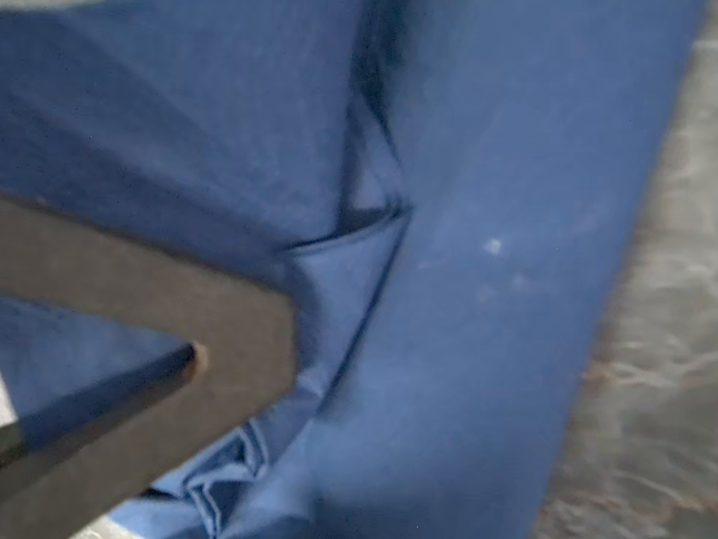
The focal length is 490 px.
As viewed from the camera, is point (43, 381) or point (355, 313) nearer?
point (43, 381)

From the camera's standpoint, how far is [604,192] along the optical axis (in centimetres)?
7.8

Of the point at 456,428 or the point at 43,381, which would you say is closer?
the point at 43,381

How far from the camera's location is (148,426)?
62 millimetres

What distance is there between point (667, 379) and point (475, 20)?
5.6 cm

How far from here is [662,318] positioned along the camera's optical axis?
0.257ft

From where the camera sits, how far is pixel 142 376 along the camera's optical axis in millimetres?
65

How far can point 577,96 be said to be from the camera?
7.7 centimetres

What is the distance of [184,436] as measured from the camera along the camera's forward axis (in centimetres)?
6.5

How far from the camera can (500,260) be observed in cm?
8.3

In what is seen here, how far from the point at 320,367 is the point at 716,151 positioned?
6.4 centimetres

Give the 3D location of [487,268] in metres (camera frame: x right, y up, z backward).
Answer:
(0.020, 0.000, -0.084)

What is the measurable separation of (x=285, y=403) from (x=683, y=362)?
6.0cm

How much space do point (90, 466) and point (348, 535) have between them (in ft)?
0.183

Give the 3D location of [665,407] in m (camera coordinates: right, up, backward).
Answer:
(0.043, -0.019, -0.079)

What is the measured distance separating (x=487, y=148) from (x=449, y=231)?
0.013m

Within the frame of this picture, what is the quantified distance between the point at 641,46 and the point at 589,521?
0.066 meters

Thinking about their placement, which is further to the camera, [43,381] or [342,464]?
[342,464]

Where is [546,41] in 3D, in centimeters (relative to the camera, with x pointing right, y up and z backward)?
(2.5, 3.0, -7.7)

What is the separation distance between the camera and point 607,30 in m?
0.076

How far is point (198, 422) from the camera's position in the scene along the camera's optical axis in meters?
0.066
